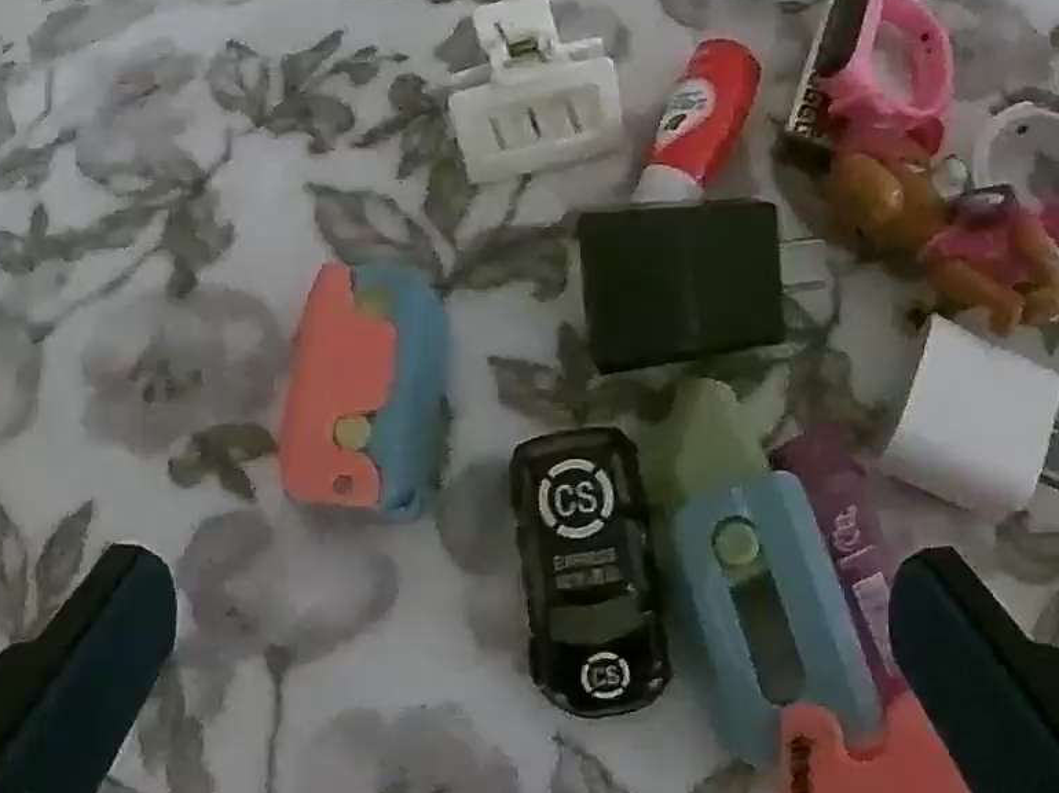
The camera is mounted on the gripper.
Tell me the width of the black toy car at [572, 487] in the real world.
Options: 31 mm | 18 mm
31 mm

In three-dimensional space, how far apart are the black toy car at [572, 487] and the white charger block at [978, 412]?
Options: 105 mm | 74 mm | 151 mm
105 mm

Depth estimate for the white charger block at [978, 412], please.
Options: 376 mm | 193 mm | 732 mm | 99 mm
193 mm

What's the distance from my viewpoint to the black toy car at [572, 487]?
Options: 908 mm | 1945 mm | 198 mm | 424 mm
198 mm

